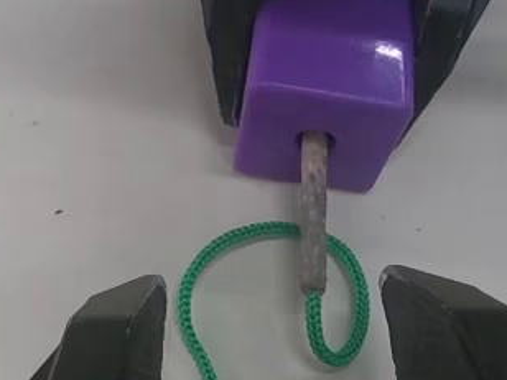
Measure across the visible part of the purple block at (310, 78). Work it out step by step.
True size ≈ 2.8 cm
Edge pixels: (249, 69), (412, 94)
Size in the image = √((412 - 249)² + (94 - 69)²) = 165 px
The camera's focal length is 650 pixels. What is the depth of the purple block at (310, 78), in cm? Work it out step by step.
Distance from the camera = focal length · true size / size in the image = 650 · 2.8 / 165 = 11.0 cm
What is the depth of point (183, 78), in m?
0.142
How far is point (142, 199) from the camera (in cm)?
12.7
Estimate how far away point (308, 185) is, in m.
0.115
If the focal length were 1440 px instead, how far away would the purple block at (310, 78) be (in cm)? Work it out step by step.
Distance from the camera = focal length · true size / size in the image = 1440 · 2.8 / 165 = 24.4 cm
